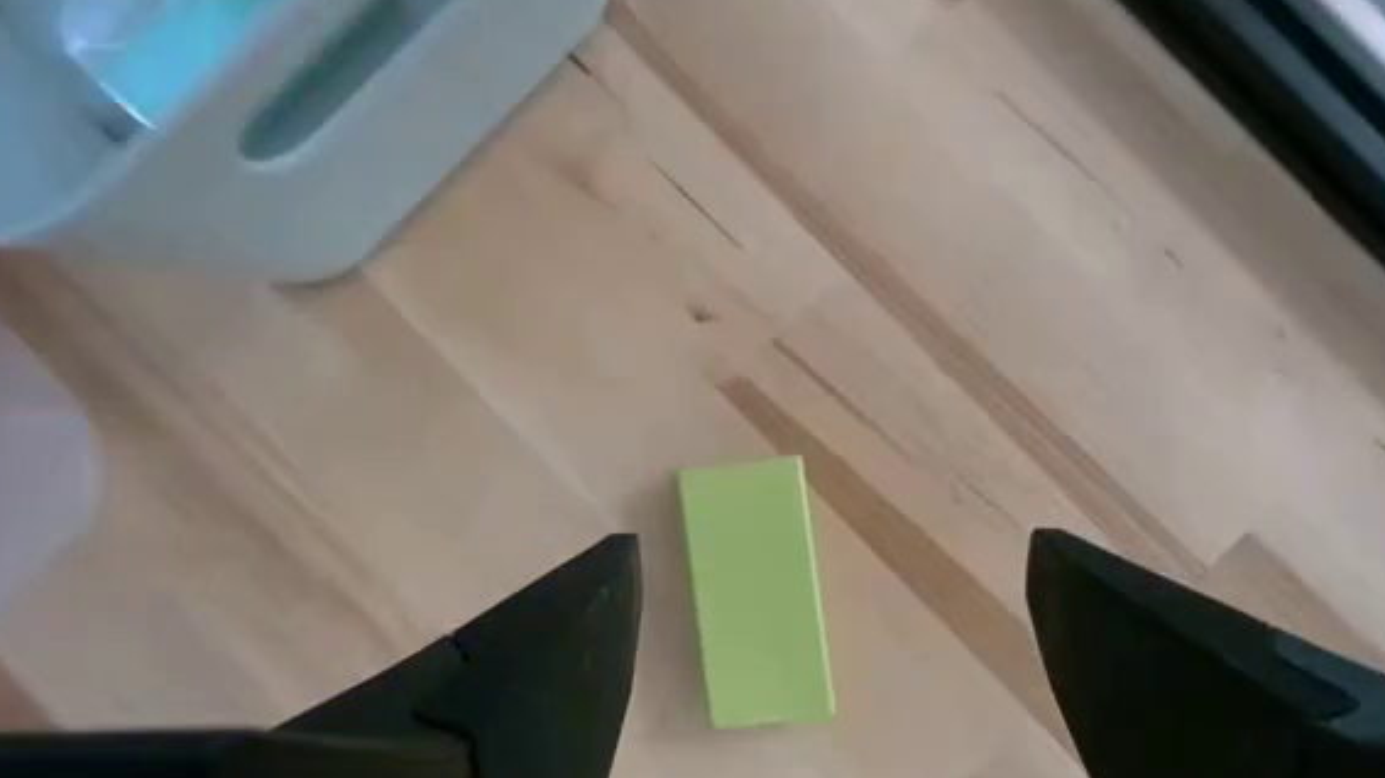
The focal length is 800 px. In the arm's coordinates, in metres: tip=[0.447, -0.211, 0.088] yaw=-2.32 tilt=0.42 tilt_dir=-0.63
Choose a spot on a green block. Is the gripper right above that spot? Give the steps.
Green block: pixel (745, 500)
Going straight down, the gripper lands at: (831, 524)
Offset right in the picture ≈ -0.020 m
Offset up in the picture ≈ 0.007 m
Picture right, in the arm's axes = (cos(yaw), sin(yaw)) = (cos(-2.32), sin(-2.32)) = (-0.681, -0.732)
Picture up, in the arm's axes = (-sin(yaw), cos(yaw)) = (0.732, -0.681)
Move = offset right × picture right + offset up × picture up = -0.020 × (-0.681, -0.732) + 0.007 × (0.732, -0.681) = (0.019, 0.010) m
Target = tip + move = (0.447, -0.211) + (0.019, 0.010) = (0.466, -0.201) m
Distance to move = √(0.019² + 0.010²) = 0.021 m
Lined up (within 0.02 m)? 0.021 ≥ 0.02, so no
